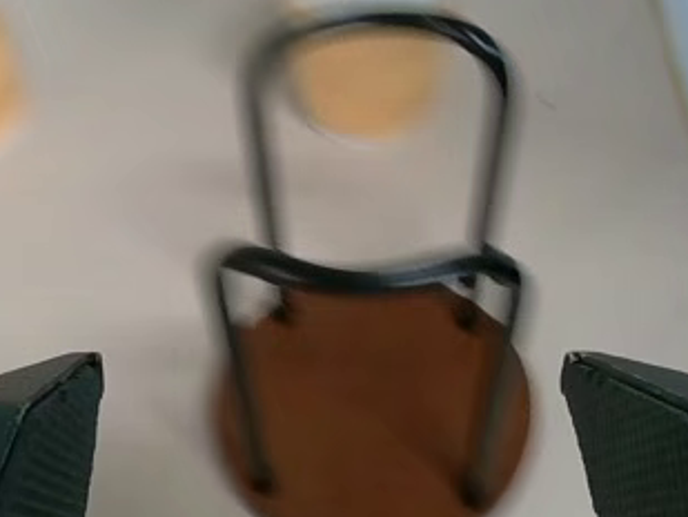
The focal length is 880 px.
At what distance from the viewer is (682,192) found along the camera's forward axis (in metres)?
0.350

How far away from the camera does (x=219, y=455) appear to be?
0.909 feet

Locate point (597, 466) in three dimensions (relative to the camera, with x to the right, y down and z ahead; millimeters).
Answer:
(28, 23, 99)

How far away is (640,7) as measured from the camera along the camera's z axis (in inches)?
16.37

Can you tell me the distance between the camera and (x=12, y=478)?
0.068 meters

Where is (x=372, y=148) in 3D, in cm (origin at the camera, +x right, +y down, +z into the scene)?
(1.1, -4.4, 36.4)

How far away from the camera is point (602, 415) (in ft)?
0.322

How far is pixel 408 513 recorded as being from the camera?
26.0 cm

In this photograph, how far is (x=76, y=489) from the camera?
87 mm

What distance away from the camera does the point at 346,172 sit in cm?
35.6

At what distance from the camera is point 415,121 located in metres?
0.369
